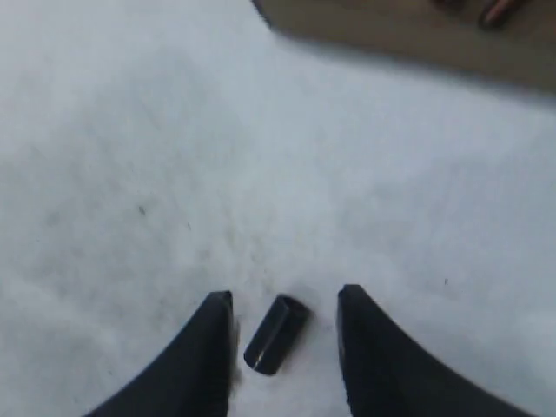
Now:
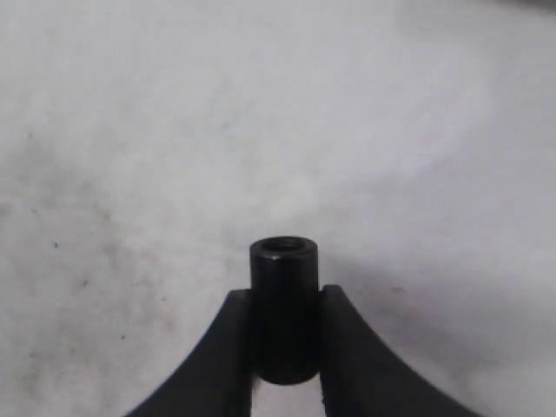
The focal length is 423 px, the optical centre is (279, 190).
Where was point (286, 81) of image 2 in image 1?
[393, 150]
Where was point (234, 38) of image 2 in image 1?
[357, 114]
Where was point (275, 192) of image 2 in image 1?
[374, 233]
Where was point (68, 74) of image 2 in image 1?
[226, 124]
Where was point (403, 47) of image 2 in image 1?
[489, 138]
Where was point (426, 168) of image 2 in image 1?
[497, 231]
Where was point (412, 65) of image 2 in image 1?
[494, 152]
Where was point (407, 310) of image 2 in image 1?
[469, 338]
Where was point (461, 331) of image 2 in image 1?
[511, 360]
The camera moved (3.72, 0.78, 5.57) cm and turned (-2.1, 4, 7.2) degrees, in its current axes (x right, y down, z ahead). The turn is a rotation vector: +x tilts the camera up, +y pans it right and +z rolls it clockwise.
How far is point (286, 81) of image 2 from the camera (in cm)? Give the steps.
Same point in image 1: (393, 150)
Lens distortion: small
Without the rotation = (393, 150) rotated by (2.1, -4, -7.2) degrees = (356, 123)
Parallax in x = 356 - 286 = 70 px
Pixels from centre = 356 - 279 = 77 px
Depth = (focal length × move right - pixels from centre × move ahead) / parallax = (423 × 3.72 - 77 × 5.57) / 70 = (1573.56 - 428.89) / 70 = 1144.67 / 70 = 16.4 cm
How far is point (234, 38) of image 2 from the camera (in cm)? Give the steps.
Same point in image 1: (357, 114)
Lens distortion: small
Without the rotation = (357, 114) rotated by (2.1, -4, -7.2) degrees = (316, 91)
Parallax in x = 316 - 234 = 82 px
Pixels from centre = 316 - 279 = 37 px
Depth = (focal length × move right - pixels from centre × move ahead) / parallax = (423 × 3.72 - 37 × 5.57) / 82 = (1573.56 - 206.09) / 82 = 1367.47 / 82 = 16.7 cm
